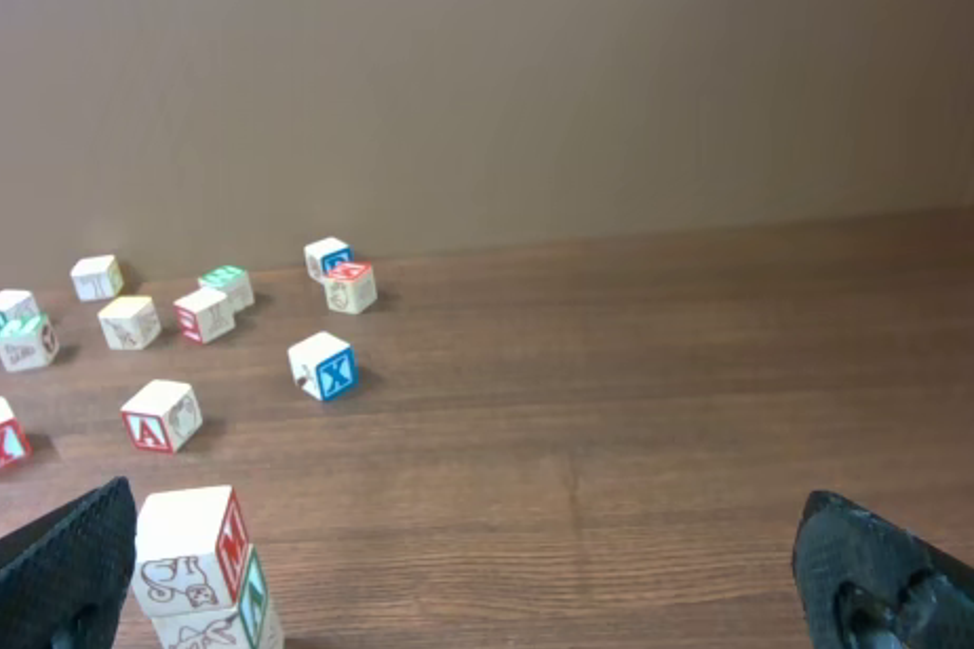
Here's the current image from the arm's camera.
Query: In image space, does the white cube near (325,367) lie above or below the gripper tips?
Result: above
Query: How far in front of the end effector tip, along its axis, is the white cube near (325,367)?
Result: 301 millimetres
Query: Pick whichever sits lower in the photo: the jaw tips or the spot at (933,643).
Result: the spot at (933,643)
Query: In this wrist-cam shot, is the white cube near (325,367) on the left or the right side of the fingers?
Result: left
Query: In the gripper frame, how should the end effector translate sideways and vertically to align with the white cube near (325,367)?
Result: left 92 millimetres and down 166 millimetres
